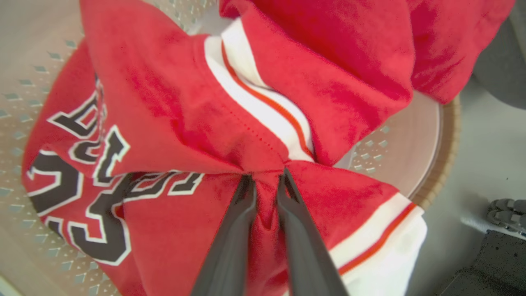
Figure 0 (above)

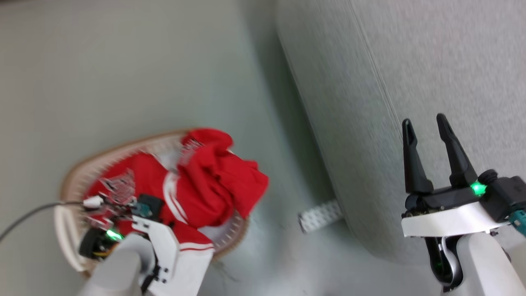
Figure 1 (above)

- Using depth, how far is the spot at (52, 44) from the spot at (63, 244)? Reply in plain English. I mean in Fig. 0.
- Straight line: 13.9 centimeters.
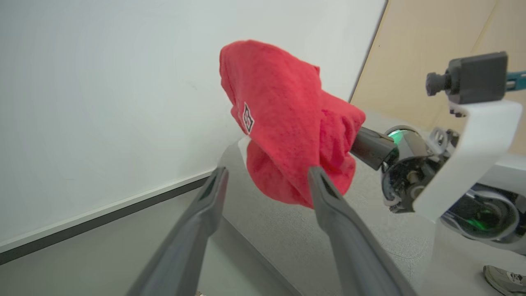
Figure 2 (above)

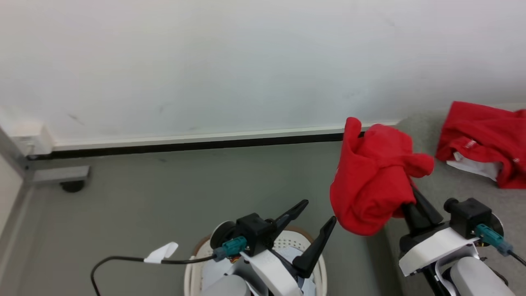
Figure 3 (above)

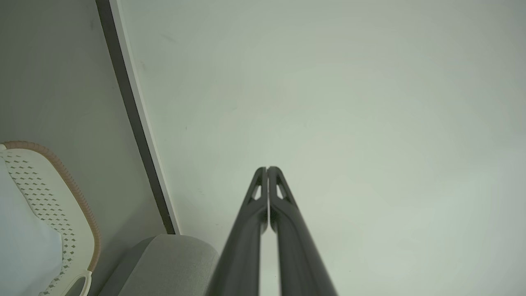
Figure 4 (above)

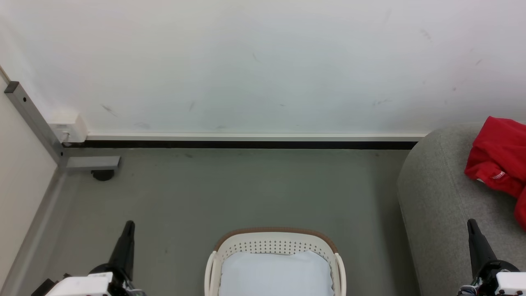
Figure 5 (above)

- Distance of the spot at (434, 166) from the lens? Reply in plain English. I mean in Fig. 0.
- Roughly 12.6 centimeters.
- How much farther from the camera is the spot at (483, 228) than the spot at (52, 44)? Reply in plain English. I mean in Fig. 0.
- Around 22.4 centimeters, I think.
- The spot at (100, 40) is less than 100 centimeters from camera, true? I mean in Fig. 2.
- yes
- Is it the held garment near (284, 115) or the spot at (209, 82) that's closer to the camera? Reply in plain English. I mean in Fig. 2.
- Should be the held garment near (284, 115).
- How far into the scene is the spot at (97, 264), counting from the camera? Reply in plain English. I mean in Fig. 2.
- It's 54.3 centimeters away.
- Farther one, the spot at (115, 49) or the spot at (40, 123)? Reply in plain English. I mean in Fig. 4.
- The spot at (115, 49) is more distant.
